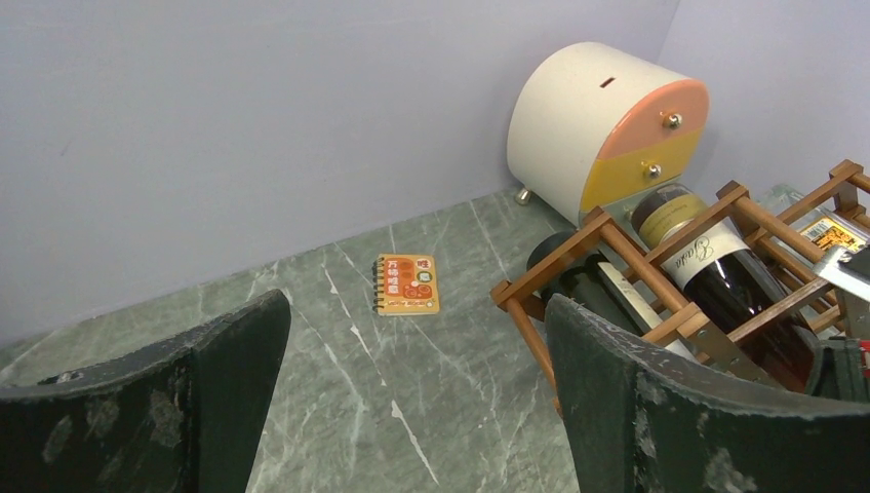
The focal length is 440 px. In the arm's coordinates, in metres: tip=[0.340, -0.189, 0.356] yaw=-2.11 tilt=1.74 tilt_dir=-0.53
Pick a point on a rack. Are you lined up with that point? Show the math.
Rack: at (512, 292)
Spot straight below the gripper: below the picture
Error right in the picture ~ 0.084 m
Error up in the picture ~ 0.170 m
Picture right, in the arm's axes = (cos(yaw), sin(yaw)) = (cos(-2.11), sin(-2.11)) = (-0.513, -0.858)
Picture up, in the arm's axes = (-sin(yaw), cos(yaw)) = (0.858, -0.513)
Move = error right * picture right + error up * picture up = 0.084 * (-0.513, -0.858) + 0.170 * (0.858, -0.513) = (0.103, -0.159) m
Goal = tip + move = (0.340, -0.189) + (0.103, -0.159) = (0.443, -0.348) m
Length of the move = sqrt(0.103**2 + (-0.159)**2) = 0.189 m
Lined up (within 0.02 m)? 0.189 >= 0.02, so no
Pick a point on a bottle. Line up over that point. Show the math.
Bottle: at (717, 271)
Spot straight below the gripper: below the picture
Error right in the picture ~ 0.289 m
Error up in the picture ~ 0.208 m
Picture right, in the arm's axes = (cos(yaw), sin(yaw)) = (cos(-2.11), sin(-2.11)) = (-0.513, -0.858)
Picture up, in the arm's axes = (-sin(yaw), cos(yaw)) = (0.858, -0.513)
Move = error right * picture right + error up * picture up = 0.289 * (-0.513, -0.858) + 0.208 * (0.858, -0.513) = (0.030, -0.355) m
Goal = tip + move = (0.340, -0.189) + (0.030, -0.355) = (0.370, -0.544) m
Length of the move = sqrt(0.030**2 + (-0.355)**2) = 0.356 m
Lined up to begin with (within 0.02 m)? 0.356 >= 0.02, so no
